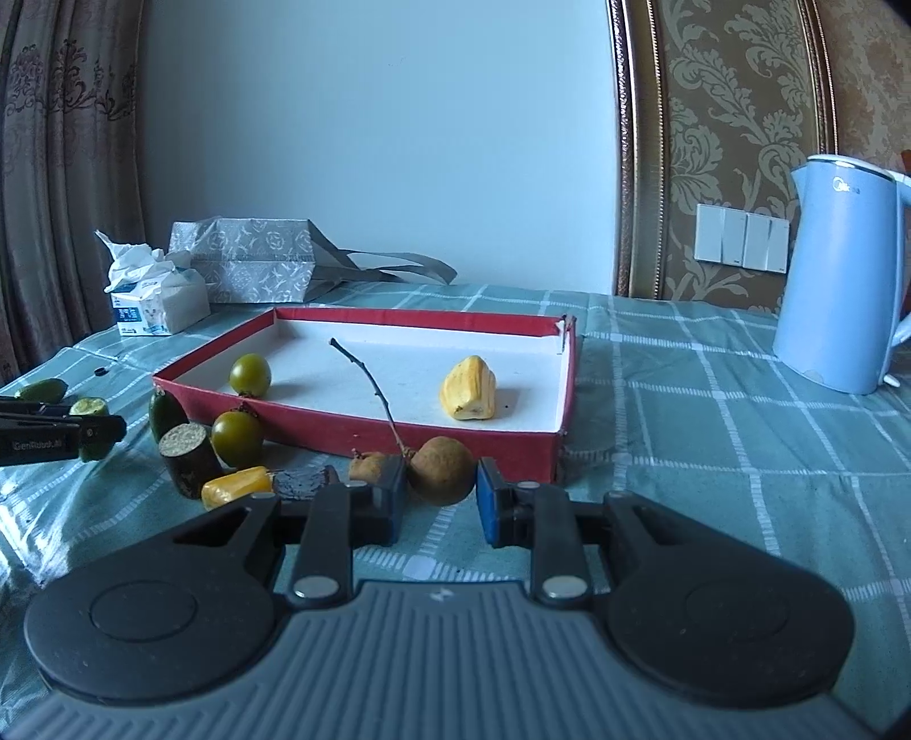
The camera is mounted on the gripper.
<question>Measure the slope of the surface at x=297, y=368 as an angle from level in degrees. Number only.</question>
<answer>1</answer>
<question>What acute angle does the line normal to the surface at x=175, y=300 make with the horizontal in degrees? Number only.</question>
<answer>0</answer>
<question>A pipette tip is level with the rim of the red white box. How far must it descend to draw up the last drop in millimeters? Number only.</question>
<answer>33</answer>
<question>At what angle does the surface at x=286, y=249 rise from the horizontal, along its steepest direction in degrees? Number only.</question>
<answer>87</answer>
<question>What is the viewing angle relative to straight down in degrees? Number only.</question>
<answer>64</answer>
